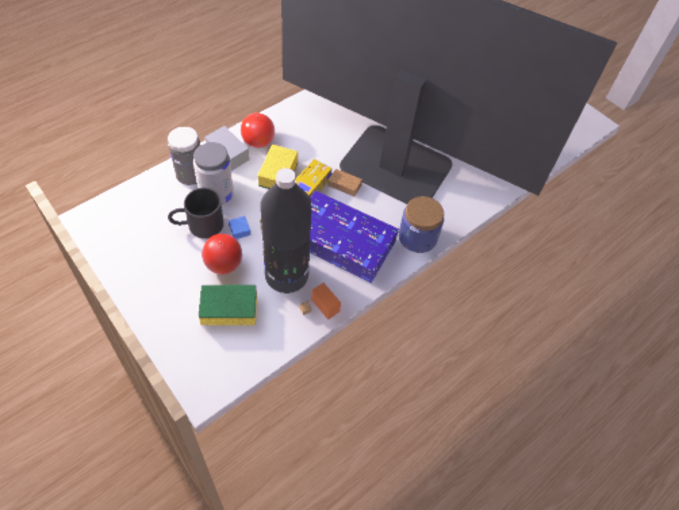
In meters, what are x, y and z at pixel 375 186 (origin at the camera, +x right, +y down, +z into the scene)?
(0.078, -0.152, 1.395)

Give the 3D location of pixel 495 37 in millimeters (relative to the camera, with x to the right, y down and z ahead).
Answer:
(262, -365, 1052)

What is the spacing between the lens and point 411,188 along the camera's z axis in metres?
1.40

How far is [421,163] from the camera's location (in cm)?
143.8

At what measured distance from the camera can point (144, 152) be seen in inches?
97.09

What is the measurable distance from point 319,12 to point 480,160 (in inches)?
17.13

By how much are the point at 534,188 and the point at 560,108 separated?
210 mm

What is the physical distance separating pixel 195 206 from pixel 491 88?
0.63 m

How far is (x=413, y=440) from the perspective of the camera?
6.381 feet

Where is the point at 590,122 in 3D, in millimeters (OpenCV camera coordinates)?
(610, -323, 1553)

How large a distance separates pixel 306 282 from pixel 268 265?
10.5cm

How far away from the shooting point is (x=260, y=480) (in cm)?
185.4

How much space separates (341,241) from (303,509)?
0.92 meters

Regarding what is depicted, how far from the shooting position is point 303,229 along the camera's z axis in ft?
3.56

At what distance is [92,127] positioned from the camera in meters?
2.52

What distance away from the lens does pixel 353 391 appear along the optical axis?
79.14 inches

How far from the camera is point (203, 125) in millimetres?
2562

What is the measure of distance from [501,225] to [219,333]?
1.47 m
